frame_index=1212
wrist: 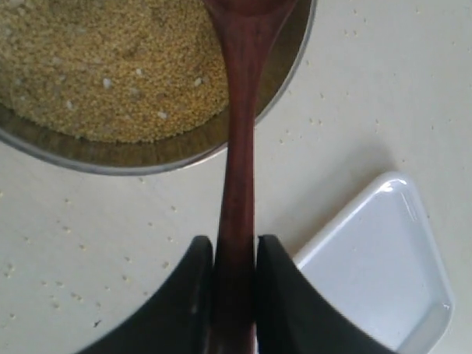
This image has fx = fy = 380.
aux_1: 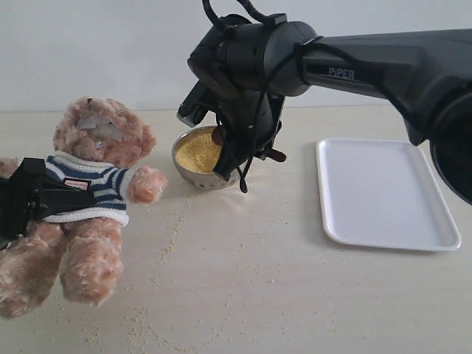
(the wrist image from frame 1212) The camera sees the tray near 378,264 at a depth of 30.9 cm.
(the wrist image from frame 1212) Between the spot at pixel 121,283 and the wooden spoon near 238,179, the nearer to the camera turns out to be the wooden spoon near 238,179.
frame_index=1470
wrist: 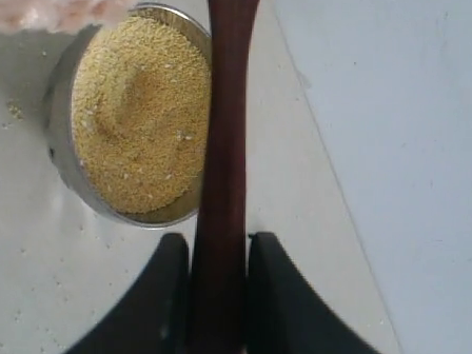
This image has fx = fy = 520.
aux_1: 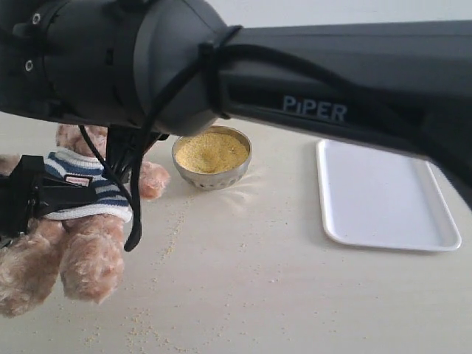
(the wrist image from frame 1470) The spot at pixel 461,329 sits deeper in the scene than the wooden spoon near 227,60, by 54.7 cm.
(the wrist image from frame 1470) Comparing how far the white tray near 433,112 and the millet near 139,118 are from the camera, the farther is the white tray.
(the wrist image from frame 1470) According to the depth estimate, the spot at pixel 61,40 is 32.7 cm from the camera.
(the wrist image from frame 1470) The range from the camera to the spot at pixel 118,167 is 32.2 cm.
